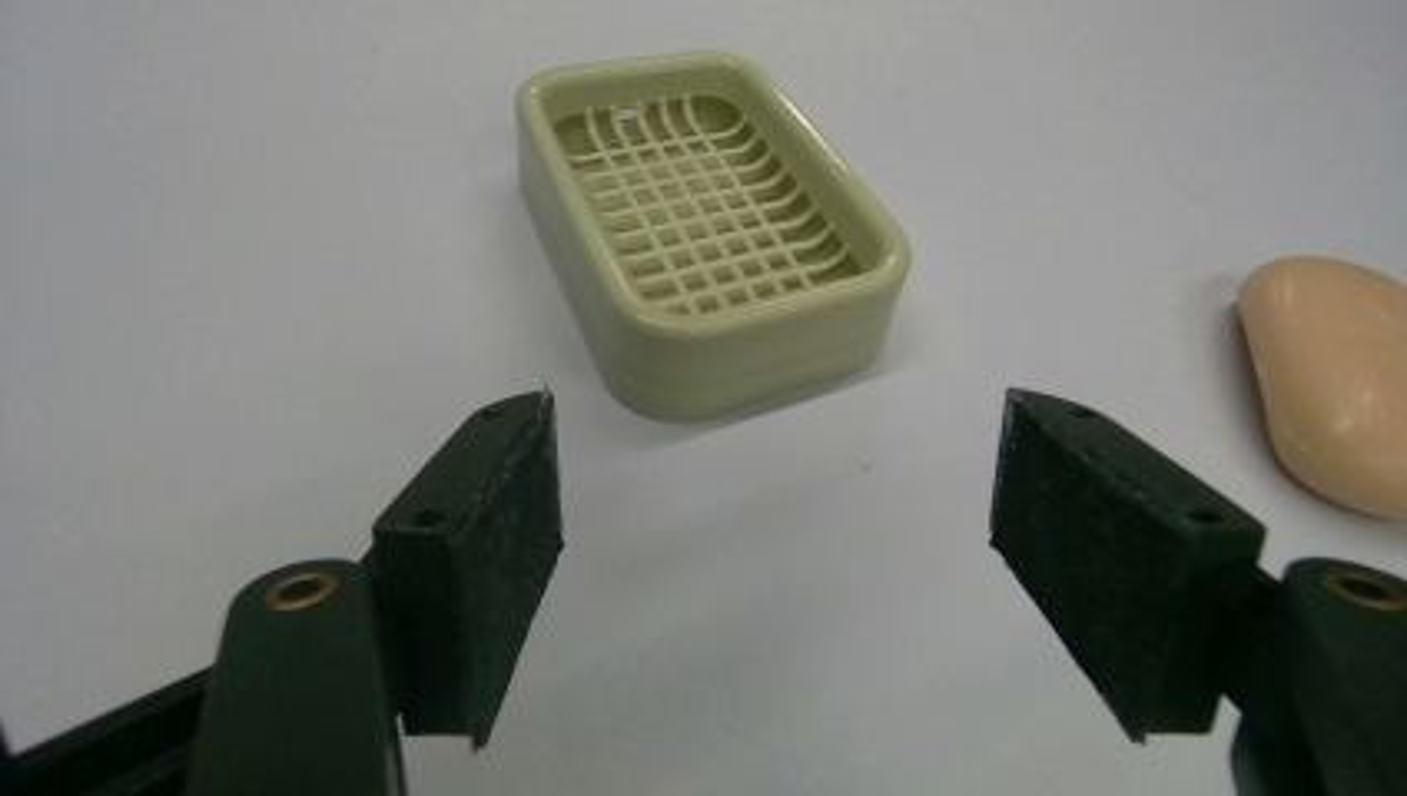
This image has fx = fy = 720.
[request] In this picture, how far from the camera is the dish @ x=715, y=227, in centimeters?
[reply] 21.9 centimeters.
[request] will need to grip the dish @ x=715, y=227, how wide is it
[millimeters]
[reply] Just about 90 millimeters.
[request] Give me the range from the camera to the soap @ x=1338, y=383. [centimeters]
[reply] The camera is 19.1 centimeters from the soap @ x=1338, y=383.
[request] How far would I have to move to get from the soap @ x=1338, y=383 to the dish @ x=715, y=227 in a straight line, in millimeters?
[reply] Best guess: 176 millimeters.
